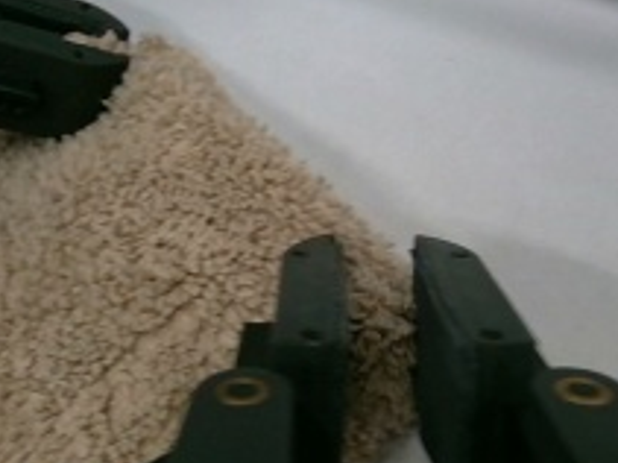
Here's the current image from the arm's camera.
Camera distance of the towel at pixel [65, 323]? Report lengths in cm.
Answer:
Approx. 10.8 centimeters.
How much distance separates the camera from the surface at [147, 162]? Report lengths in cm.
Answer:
Approx. 12.7 centimeters.
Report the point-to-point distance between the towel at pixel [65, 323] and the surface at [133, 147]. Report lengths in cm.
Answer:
Approx. 4.0 centimeters.
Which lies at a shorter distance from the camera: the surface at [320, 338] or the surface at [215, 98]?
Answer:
The surface at [320, 338].
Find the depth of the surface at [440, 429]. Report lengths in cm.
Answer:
Approx. 7.8 centimeters.
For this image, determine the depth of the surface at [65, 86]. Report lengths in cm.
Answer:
Approx. 14.0 centimeters.
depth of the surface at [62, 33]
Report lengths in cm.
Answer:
Approx. 15.1 centimeters.
